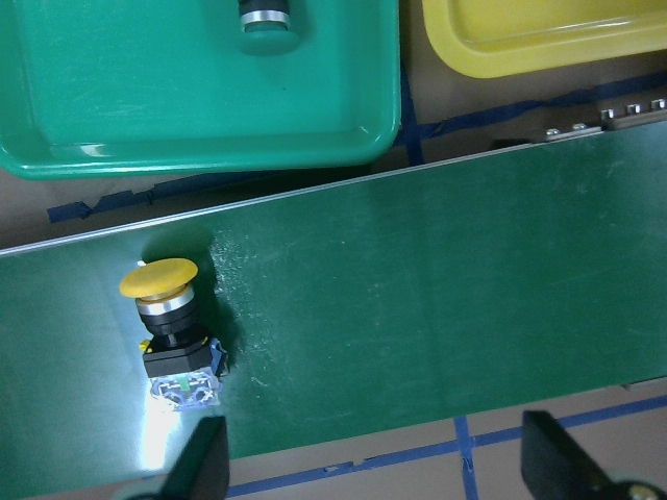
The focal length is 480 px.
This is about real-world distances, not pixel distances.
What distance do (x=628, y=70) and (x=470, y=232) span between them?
167mm

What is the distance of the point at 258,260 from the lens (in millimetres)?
267

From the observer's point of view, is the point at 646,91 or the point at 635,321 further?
the point at 646,91

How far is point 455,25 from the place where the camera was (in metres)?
0.292

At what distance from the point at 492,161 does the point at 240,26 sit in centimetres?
17.5

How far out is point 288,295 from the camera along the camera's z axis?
27.1 centimetres

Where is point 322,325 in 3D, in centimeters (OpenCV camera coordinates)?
(-0.7, 4.3, 27.6)

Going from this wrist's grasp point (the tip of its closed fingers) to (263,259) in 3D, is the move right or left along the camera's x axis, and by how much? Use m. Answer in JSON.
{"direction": "left", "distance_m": 0.052}

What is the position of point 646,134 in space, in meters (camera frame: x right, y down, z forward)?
(0.164, -0.061, 0.255)

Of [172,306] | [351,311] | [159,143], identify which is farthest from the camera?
[159,143]

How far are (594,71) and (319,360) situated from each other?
0.256 m

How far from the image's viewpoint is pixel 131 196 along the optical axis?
1.063ft

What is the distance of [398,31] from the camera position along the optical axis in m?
0.283

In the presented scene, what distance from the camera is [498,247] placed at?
267 millimetres

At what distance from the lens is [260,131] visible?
31.5 cm

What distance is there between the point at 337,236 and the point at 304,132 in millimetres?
88

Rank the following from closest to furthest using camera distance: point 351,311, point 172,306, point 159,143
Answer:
point 172,306, point 351,311, point 159,143

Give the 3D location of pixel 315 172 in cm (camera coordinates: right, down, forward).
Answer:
(-1.4, -5.2, 32.4)

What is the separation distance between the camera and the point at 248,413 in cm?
28.6

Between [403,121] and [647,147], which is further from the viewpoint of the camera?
[403,121]

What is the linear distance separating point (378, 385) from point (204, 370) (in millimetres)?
99

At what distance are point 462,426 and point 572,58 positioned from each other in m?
0.268

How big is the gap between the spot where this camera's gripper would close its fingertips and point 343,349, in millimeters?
119

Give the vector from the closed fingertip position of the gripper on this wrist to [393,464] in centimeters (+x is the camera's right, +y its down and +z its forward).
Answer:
(3.4, 11.1, 22.1)

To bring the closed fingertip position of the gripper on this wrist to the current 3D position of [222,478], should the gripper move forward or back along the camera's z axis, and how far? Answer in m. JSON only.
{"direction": "back", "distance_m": 0.022}

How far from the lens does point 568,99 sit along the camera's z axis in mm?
318

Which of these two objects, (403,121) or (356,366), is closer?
(356,366)
